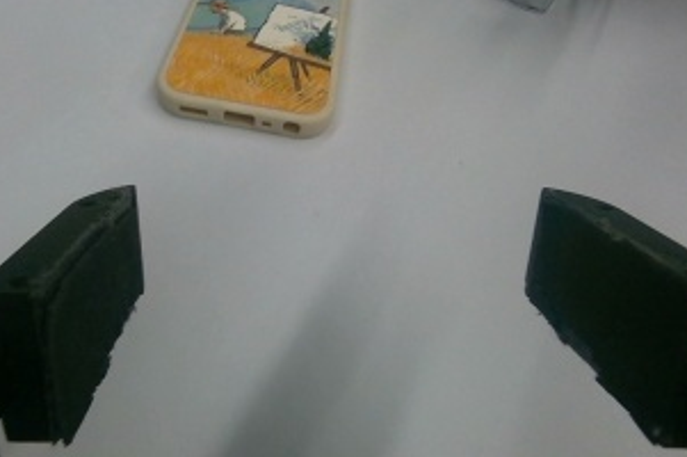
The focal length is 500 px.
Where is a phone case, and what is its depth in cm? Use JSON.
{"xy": [249, 74], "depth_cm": 22.3}
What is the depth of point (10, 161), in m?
0.198
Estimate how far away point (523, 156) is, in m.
0.231
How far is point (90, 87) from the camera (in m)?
0.227
